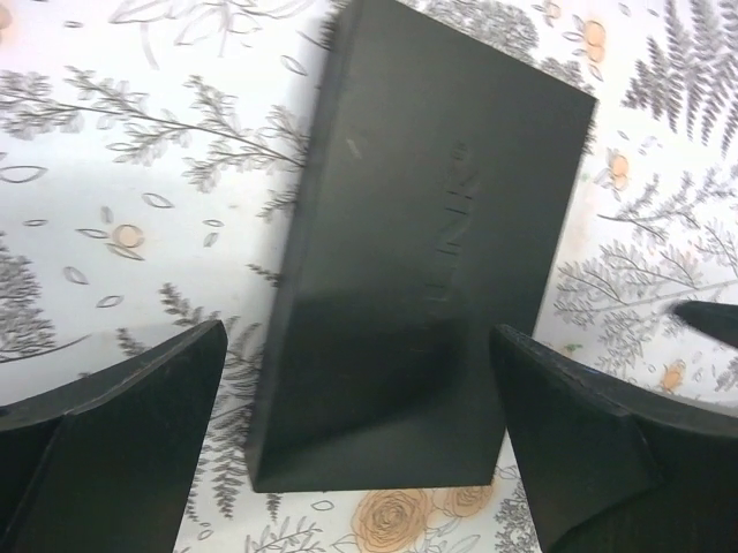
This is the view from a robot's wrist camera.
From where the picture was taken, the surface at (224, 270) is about 15.3 centimeters away.
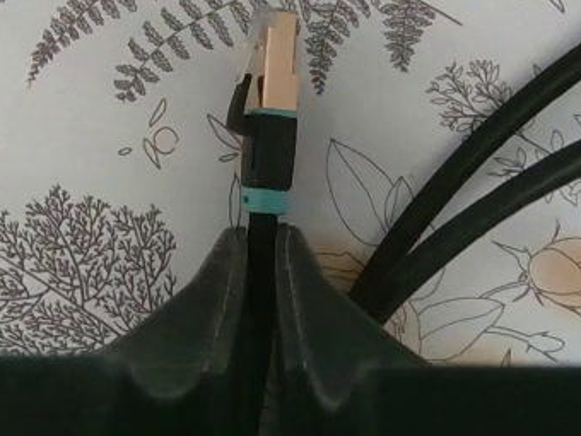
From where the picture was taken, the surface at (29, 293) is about 15.9 centimeters away.
